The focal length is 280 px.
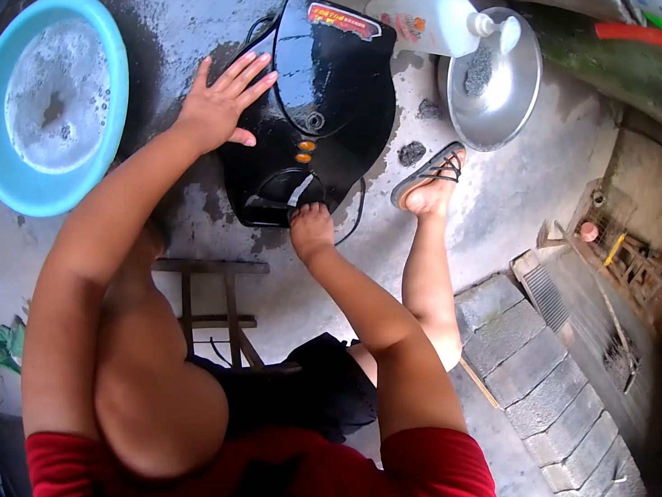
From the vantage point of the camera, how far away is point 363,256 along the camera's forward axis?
2.696ft

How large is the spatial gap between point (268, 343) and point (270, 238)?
45.4 cm

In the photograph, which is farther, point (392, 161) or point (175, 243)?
point (392, 161)

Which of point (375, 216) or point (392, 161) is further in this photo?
point (375, 216)

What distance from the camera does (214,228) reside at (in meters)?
0.581

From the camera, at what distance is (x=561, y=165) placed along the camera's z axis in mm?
974

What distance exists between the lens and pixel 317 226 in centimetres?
47.5

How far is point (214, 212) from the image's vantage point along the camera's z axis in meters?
0.558

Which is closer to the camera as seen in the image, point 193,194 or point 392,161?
point 193,194

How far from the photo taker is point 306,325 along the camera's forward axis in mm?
939

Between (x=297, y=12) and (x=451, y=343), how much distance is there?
59.7 cm

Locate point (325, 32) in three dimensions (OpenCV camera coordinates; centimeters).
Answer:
(-1.1, -30.3, 30.7)

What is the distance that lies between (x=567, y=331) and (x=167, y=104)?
6.286ft

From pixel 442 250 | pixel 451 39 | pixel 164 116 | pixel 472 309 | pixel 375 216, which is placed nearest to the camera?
pixel 451 39

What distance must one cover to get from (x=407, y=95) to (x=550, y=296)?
1.373 meters

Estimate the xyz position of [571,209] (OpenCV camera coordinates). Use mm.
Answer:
(1579, -251, 1312)

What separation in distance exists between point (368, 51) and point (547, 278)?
1.558 meters

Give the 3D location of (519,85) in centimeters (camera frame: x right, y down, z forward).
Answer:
(51.2, -44.6, 53.4)

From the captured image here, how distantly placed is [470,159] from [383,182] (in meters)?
0.308

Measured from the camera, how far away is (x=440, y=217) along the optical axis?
628 millimetres

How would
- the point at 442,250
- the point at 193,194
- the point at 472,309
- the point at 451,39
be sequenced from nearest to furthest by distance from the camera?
the point at 451,39, the point at 193,194, the point at 442,250, the point at 472,309

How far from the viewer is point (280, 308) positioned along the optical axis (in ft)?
2.755

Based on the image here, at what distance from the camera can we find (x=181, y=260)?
1.941 ft
